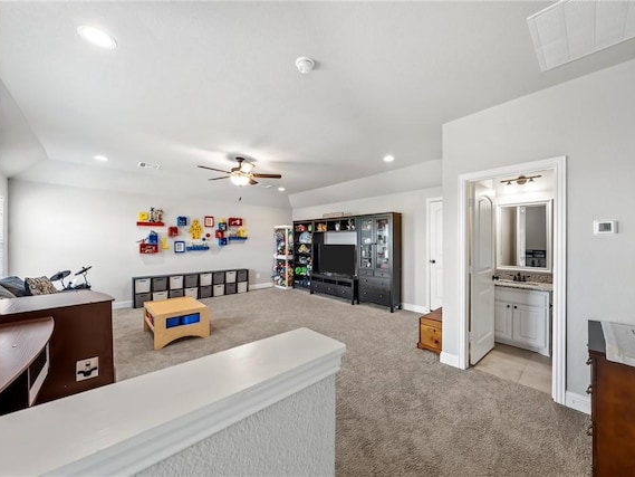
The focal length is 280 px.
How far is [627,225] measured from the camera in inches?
71.9

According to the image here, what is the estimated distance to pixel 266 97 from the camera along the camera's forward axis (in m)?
2.46

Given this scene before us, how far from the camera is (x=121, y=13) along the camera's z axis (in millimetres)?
1620

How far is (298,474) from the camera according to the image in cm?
68

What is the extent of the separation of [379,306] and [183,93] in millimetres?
4477

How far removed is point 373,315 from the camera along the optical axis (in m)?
4.69

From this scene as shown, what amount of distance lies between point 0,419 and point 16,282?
4103 mm

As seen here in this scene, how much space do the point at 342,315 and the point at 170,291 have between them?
3.58 meters

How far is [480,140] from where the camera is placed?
2550 millimetres

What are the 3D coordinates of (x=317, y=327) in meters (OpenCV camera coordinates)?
(0.01, 1.32, 4.11)

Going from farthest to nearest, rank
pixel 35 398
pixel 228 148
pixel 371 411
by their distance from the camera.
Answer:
pixel 228 148
pixel 371 411
pixel 35 398

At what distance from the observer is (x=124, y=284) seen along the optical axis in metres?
5.54

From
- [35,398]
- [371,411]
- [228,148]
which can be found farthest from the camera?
[228,148]

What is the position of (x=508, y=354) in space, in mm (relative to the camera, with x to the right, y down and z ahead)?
(2168, 1315, 3026)

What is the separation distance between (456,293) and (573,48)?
2.06 m

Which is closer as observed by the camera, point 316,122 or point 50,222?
point 316,122

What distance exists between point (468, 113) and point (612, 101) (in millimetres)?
991

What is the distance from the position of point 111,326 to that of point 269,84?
2018 mm

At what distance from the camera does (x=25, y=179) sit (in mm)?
4734

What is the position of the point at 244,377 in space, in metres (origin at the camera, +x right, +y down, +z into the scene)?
(-0.15, 0.29, 0.58)

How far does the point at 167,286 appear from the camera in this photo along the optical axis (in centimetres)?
578

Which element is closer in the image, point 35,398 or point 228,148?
point 35,398
